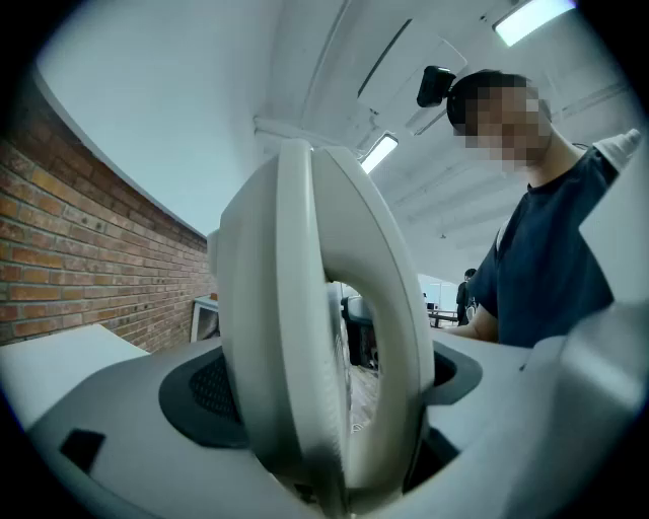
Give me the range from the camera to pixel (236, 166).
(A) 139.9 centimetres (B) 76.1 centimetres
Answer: A
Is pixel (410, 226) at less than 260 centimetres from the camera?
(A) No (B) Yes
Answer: A
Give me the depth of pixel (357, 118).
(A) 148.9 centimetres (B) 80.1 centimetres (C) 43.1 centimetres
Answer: A
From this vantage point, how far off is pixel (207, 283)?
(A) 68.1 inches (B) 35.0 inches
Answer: A
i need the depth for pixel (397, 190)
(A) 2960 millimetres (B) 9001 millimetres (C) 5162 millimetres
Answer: A
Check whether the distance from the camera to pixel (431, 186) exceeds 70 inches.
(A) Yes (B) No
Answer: A
